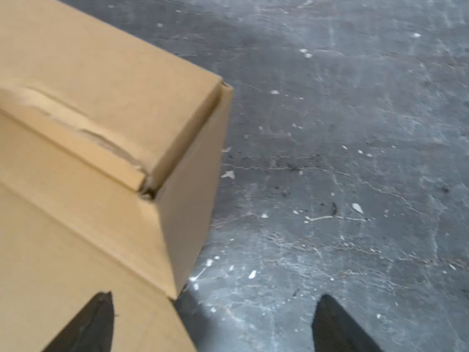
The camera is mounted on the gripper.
What lateral correction lines the TCP up with the box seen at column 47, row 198? A rough figure will do.
Answer:
left by 0.14 m
How far in the gripper's pointing direction does the box lie beyond the fingertips? A rough figure will do.
Answer:
0.13 m
